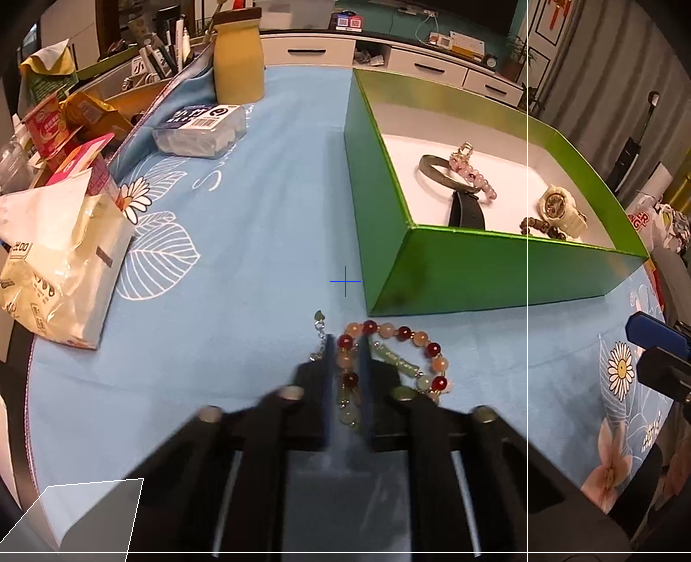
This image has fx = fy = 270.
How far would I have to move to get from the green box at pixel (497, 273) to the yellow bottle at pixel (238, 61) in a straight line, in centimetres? 35.0 centimetres
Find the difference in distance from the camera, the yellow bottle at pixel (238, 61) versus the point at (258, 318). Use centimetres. 9.0 centimetres
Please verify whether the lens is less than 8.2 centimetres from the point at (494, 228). Nope
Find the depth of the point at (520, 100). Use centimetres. 168.1 centimetres
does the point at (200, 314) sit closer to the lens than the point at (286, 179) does Yep
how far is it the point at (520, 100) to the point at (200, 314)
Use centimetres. 285.5 centimetres
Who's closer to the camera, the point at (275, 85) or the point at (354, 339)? The point at (354, 339)
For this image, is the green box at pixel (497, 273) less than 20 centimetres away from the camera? Yep
